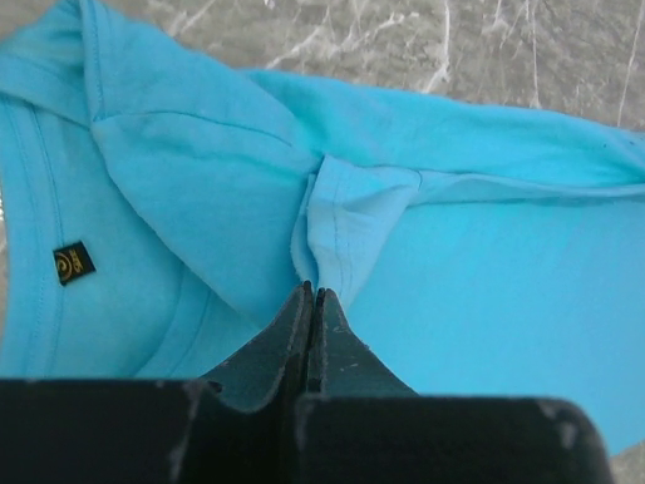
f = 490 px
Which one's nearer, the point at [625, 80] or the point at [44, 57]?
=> The point at [44, 57]
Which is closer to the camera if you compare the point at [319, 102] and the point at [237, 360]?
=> The point at [237, 360]
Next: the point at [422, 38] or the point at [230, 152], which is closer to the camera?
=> The point at [230, 152]
